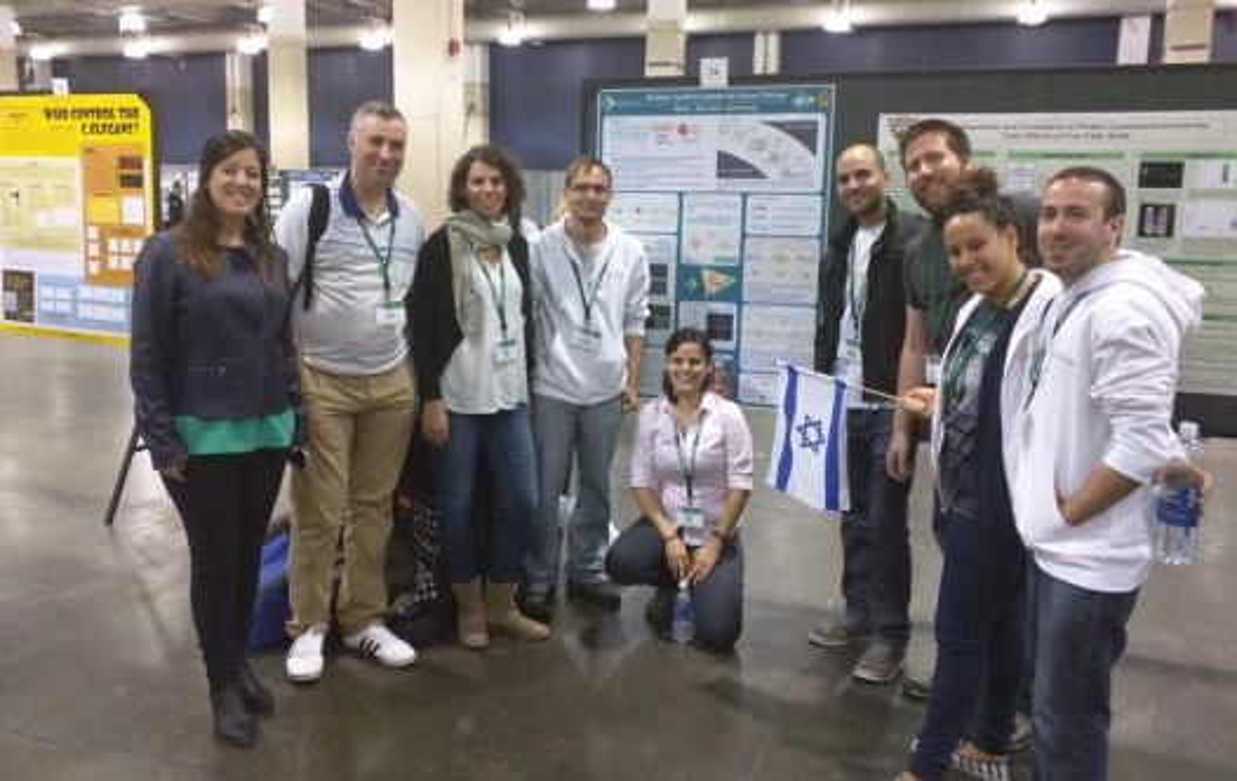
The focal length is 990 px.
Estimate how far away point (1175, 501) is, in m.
1.75
